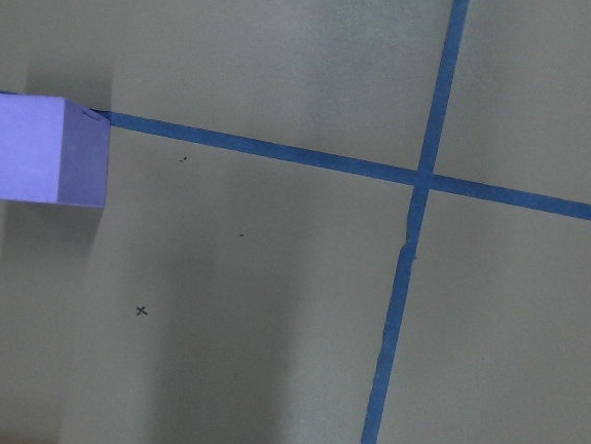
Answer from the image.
camera range to the spot at (x=329, y=289): 315 mm
measured depth of the spot at (x=69, y=414): 322 mm
measured depth of the spot at (x=264, y=9): 318 mm
the spot at (x=383, y=178) distance from lens: 314 mm
the spot at (x=329, y=289) to the spot at (x=178, y=72) straight line: 178 mm
the spot at (x=178, y=72) z distance from camera: 320 mm
